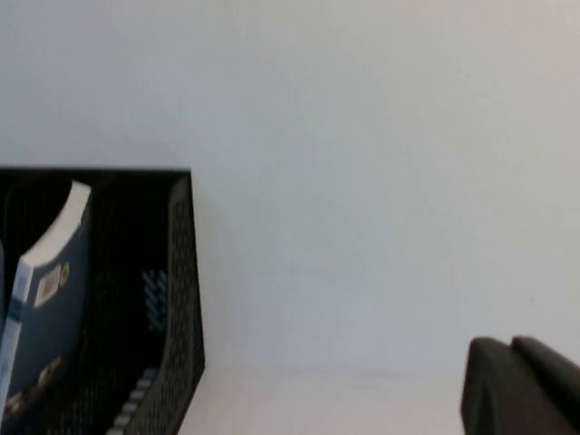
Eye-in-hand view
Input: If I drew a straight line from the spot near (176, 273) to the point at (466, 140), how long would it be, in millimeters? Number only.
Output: 329
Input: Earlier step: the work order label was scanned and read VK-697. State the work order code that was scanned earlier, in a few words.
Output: Work order VK-697
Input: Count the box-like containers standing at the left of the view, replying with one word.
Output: One
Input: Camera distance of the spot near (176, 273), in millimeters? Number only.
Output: 569
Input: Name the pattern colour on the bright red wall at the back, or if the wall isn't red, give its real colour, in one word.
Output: White
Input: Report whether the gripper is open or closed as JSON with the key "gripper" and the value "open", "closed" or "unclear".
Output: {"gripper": "unclear"}
